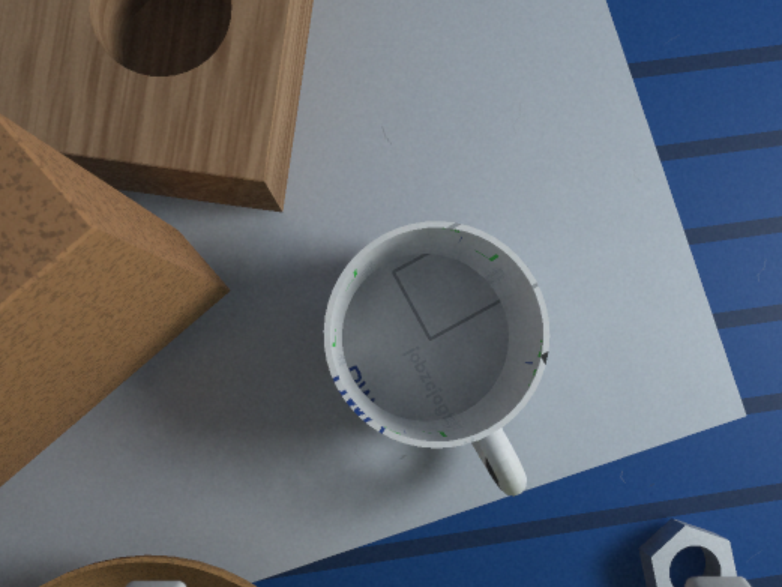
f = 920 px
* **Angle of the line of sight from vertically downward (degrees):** 4
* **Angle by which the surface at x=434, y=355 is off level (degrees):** 0
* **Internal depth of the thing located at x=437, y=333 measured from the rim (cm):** 6.2
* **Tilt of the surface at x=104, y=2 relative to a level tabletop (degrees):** 90
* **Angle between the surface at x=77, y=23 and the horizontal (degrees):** 0
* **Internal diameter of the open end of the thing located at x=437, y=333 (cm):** 7.3
